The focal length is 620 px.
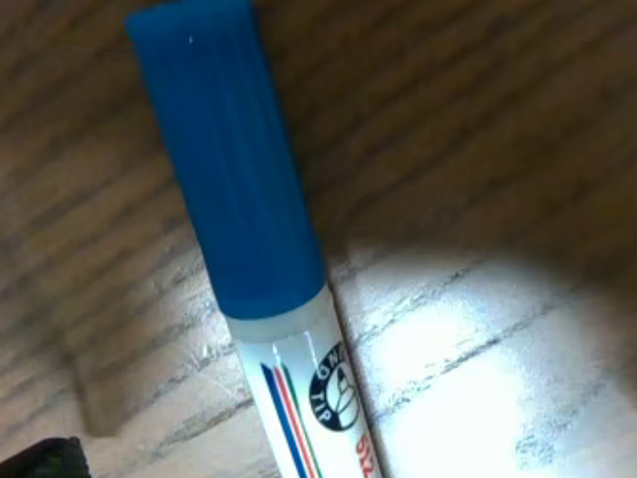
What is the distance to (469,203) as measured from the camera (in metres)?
0.087

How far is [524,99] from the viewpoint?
3.18 inches

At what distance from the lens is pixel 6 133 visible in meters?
0.087

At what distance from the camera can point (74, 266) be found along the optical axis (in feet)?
0.311

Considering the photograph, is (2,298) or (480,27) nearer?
(480,27)

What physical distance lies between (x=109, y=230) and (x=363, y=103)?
4.1cm

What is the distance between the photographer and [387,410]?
102 mm

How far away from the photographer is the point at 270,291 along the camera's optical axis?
0.078m

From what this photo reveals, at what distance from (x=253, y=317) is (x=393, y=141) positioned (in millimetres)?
30

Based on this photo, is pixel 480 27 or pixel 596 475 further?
pixel 596 475

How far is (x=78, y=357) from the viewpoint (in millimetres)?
101

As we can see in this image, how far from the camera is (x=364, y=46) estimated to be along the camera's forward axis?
0.080 m

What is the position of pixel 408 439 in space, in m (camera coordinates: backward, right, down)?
(-0.104, 0.016, 0.035)

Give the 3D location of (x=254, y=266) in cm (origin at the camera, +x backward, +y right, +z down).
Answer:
(-7.7, -0.8, 0.3)

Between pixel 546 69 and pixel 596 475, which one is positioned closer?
pixel 546 69

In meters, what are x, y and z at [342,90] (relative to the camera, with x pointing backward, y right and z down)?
(-0.082, 0.003, -0.020)

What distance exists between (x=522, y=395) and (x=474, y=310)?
19mm

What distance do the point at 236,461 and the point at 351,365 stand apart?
0.033 m

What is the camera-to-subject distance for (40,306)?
98 millimetres

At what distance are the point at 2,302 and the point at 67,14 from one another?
4.5cm

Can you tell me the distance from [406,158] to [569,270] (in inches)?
1.20
